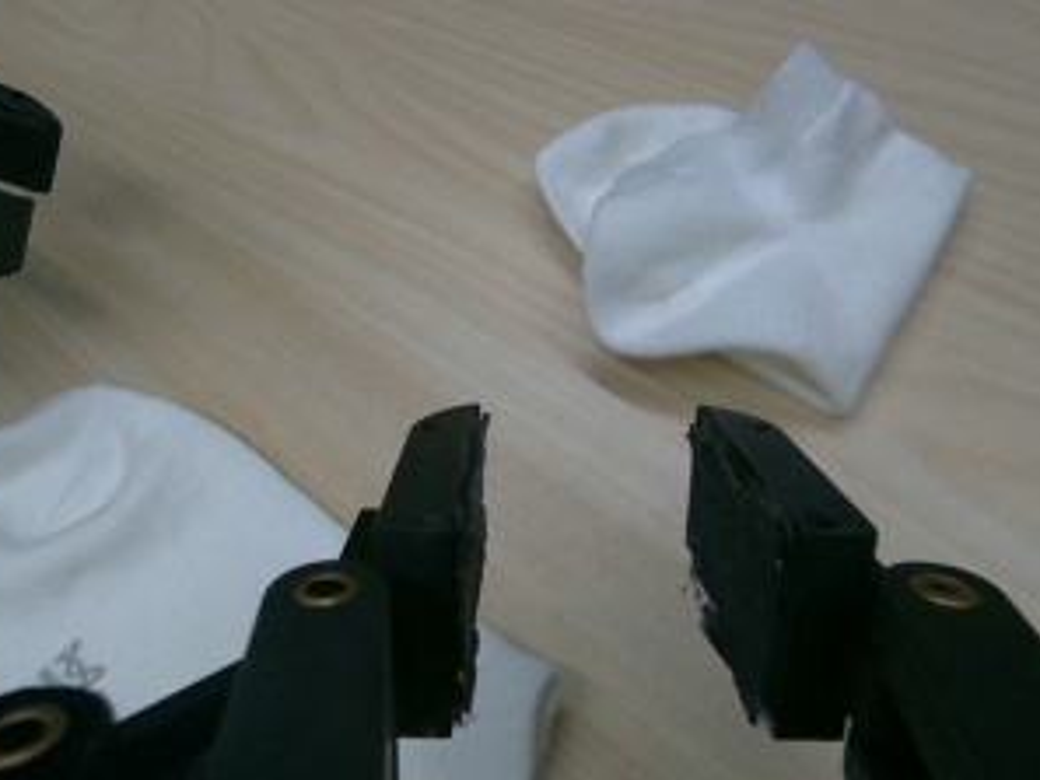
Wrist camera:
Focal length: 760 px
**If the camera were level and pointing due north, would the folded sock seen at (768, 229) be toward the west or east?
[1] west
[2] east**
2

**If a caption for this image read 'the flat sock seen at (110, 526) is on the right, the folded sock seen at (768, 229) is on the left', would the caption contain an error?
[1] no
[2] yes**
2

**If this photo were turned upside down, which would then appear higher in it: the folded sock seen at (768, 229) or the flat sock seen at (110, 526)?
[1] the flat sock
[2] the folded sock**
1

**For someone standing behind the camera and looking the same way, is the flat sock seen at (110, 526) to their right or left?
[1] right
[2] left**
2

